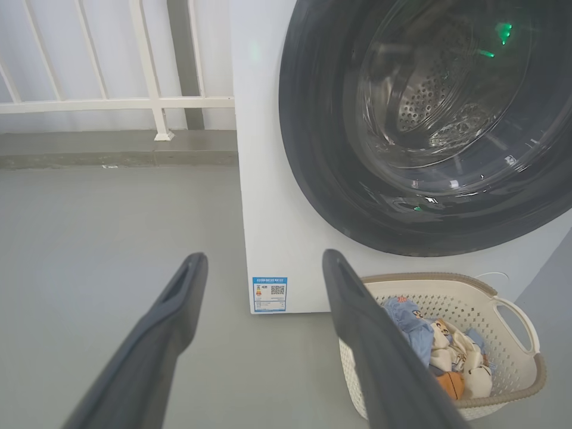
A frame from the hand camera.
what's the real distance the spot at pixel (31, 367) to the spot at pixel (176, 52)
About 85.7 centimetres
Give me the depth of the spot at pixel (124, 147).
About 95.2 centimetres
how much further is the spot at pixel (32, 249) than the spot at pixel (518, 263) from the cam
About 16.6 centimetres
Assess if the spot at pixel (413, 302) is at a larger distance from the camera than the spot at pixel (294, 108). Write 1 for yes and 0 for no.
1
